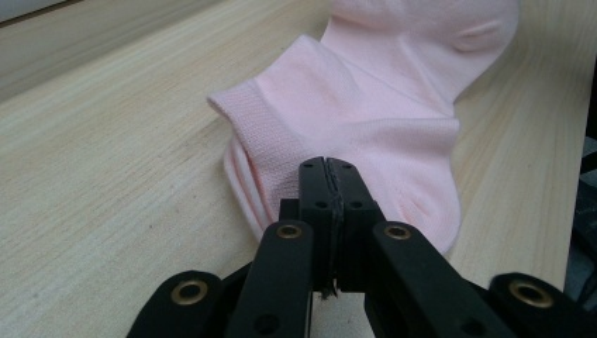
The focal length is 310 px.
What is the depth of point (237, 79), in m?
0.149
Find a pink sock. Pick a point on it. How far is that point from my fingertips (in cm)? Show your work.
Where the fingertips would meet: pixel (324, 189), depth ~ 11.4 cm
Pink sock: pixel (349, 102), depth ~ 12.5 cm
Forward = object depth - fingertip depth = 12.5 - 11.4 = 1.1 cm
Right of the fingertips ~ 1.1 cm
Down from the fingertips ~ -3.5 cm
Distance = sqrt(forward**2 + right**2 + down**2) = sqrt(1.1**2 + 1.1**2 + (-3.5)**2) = 3.8 cm
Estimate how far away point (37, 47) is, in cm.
13.7
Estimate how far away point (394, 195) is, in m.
0.106
